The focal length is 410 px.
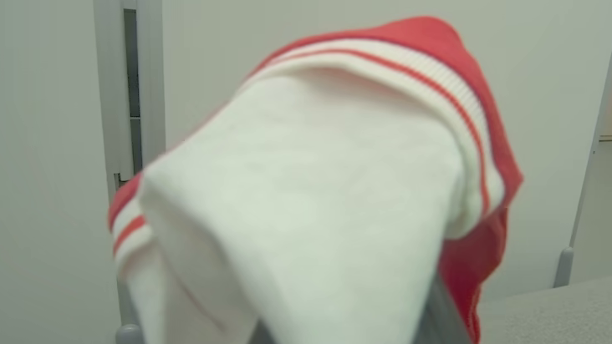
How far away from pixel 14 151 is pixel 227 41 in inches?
13.38

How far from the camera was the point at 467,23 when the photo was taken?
739 millimetres

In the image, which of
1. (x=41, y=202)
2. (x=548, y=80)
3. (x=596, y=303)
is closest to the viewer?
(x=596, y=303)

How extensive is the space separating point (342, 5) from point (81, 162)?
476mm

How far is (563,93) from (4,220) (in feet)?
3.52

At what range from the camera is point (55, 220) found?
66.0cm

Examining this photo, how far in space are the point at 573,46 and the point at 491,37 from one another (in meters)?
0.23

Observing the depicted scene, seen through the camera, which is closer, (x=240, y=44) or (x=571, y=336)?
(x=571, y=336)

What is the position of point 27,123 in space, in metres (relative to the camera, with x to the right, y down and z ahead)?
(-0.392, -0.070, 0.604)

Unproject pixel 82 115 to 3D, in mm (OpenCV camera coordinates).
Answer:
(-325, -83, 621)

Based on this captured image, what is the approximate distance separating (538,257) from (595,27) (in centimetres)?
57.1

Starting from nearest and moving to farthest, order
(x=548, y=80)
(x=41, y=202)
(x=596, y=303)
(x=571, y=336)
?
(x=571, y=336) < (x=596, y=303) < (x=41, y=202) < (x=548, y=80)

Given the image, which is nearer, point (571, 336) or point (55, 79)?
point (571, 336)

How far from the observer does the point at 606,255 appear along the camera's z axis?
5.324ft

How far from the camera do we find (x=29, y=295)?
2.249 ft

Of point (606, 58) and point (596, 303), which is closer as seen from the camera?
point (596, 303)

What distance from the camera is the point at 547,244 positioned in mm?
1006

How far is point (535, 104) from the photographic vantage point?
85.1cm

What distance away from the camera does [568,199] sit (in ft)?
3.20

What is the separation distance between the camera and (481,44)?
0.76m

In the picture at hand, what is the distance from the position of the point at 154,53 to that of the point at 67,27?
0.376 feet

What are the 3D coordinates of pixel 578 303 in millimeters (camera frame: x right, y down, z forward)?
(395, 193, 575)

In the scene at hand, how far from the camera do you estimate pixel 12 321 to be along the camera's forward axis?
0.69 metres
